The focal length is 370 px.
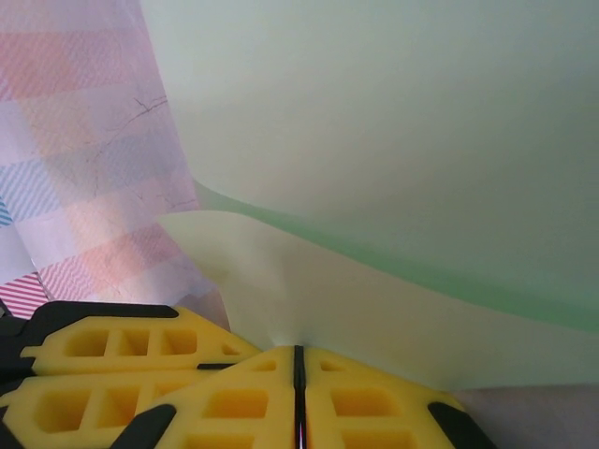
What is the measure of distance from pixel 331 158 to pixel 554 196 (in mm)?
32

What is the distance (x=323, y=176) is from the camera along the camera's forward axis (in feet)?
0.21

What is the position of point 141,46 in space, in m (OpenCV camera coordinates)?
(-0.038, -0.045, 0.092)

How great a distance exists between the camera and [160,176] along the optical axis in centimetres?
11.3

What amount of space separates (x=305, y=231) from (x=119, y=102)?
0.08m

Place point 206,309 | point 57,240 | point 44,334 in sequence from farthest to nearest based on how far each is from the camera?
point 57,240 > point 206,309 > point 44,334

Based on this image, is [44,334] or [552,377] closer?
[552,377]

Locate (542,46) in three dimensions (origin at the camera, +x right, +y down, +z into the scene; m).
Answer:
(0.025, -0.018, 0.037)

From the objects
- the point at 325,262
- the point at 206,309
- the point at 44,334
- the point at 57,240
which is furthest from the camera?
the point at 57,240

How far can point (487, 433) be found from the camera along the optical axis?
62mm

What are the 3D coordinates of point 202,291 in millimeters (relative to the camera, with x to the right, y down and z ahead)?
(-31, 22, 125)

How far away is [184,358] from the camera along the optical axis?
3.89 inches

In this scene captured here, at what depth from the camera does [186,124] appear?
9.1cm

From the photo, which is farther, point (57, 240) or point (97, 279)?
point (57, 240)

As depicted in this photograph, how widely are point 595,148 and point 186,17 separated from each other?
0.241 ft

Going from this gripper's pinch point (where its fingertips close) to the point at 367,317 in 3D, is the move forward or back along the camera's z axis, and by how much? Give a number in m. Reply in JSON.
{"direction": "back", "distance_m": 0.021}

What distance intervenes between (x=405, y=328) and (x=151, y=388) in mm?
62

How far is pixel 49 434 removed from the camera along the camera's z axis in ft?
0.24

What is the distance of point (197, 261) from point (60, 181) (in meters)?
0.15

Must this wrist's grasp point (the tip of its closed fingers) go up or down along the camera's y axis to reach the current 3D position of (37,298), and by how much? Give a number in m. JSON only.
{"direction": "down", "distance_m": 0.086}

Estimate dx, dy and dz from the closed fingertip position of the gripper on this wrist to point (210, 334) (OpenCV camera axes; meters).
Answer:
(-0.027, -0.003, 0.016)

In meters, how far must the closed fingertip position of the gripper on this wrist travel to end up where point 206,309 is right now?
0.05

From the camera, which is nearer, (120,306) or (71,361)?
(71,361)

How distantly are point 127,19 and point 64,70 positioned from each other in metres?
0.07

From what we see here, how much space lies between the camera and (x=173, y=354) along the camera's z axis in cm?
10.9

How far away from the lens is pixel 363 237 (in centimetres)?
6.4

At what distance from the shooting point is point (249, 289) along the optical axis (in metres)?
0.10
